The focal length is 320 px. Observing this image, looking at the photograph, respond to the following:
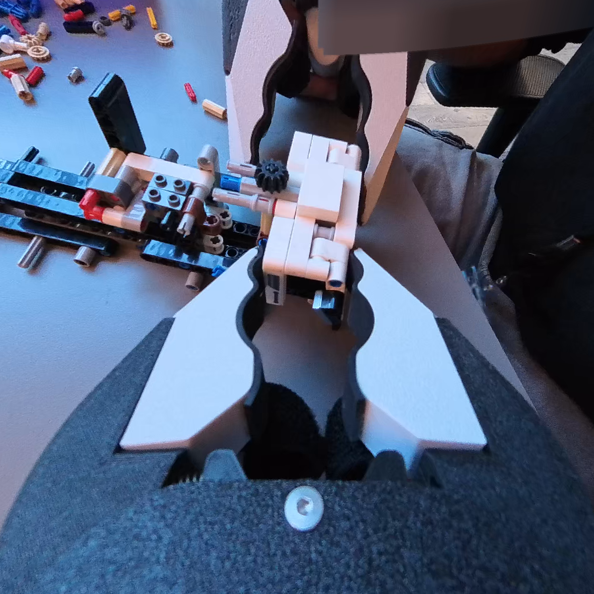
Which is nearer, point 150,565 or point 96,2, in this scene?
point 150,565

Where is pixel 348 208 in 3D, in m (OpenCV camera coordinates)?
(0.021, -0.036, 0.127)

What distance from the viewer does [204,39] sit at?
10.28 inches

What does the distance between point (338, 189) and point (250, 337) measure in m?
0.066

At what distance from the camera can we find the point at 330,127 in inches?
9.46

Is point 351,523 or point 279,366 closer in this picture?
point 351,523

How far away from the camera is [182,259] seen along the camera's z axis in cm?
15.5

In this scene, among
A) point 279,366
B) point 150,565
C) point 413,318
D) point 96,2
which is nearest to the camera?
point 150,565

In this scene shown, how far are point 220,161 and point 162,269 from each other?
8.7 cm

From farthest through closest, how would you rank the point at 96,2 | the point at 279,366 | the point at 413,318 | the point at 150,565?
the point at 96,2, the point at 279,366, the point at 413,318, the point at 150,565

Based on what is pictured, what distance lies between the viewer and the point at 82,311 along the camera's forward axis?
160mm

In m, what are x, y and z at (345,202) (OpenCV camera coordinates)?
(0.020, -0.039, 0.128)

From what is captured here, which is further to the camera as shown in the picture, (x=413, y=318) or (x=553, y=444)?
(x=413, y=318)

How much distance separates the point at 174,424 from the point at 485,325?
18.4 centimetres

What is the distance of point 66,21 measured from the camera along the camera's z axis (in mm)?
240

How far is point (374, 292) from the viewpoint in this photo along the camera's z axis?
4.12 inches

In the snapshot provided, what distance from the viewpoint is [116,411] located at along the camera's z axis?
71mm

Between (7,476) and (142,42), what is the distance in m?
0.293

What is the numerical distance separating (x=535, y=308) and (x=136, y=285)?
31.4cm

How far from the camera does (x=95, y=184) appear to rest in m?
0.134

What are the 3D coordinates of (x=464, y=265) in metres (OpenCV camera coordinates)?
(0.195, -0.038, 0.363)

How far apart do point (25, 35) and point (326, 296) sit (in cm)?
29.1

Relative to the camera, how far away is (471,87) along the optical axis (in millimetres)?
321
